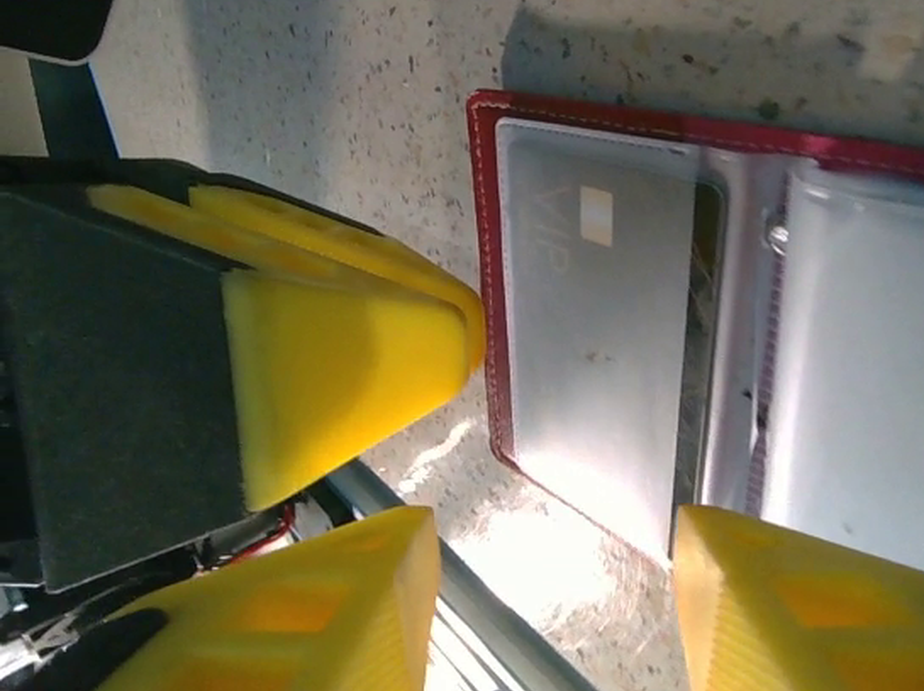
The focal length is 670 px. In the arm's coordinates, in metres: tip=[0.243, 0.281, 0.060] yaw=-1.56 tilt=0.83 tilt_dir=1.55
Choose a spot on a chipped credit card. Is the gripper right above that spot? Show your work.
Chipped credit card: pixel (594, 354)
Spot straight below the gripper: (731, 414)
Error right in the image: about -0.034 m
Error up in the image: about -0.002 m
Image right, in the arm's axes = (cos(yaw), sin(yaw)) = (cos(-1.56), sin(-1.56)) = (0.011, -1.000)
Image up, in the arm's axes = (-sin(yaw), cos(yaw)) = (1.000, 0.011)
Move = error right * image right + error up * image up = -0.034 * (0.011, -1.000) + (-0.002) * (1.000, 0.011) = (-0.002, 0.034) m
Target = tip + move = (0.243, 0.281) + (-0.002, 0.034) = (0.241, 0.315) m
Length of the move = sqrt((-0.002)^2 + 0.034^2) = 0.034 m
Lined up (within 0.02 m)? 0.034 >= 0.02, so no
